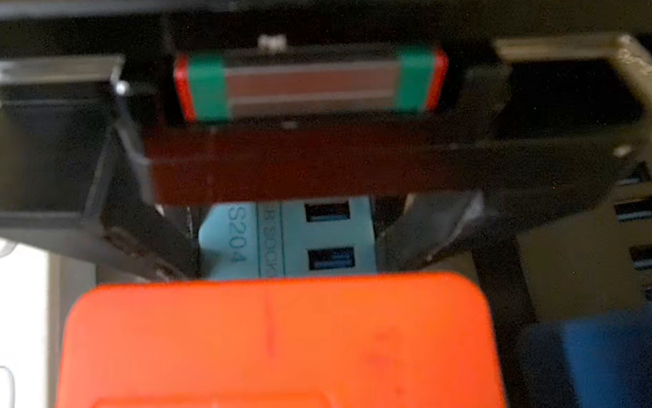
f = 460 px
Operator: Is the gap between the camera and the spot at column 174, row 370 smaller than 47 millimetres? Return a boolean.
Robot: False
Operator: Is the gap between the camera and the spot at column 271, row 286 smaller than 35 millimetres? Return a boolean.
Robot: False
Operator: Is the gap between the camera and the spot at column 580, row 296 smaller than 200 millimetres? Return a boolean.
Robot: True
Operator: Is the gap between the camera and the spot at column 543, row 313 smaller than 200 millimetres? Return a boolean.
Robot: True
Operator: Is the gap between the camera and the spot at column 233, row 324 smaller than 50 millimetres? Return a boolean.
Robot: False
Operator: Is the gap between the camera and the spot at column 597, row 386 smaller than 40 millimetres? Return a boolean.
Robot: False
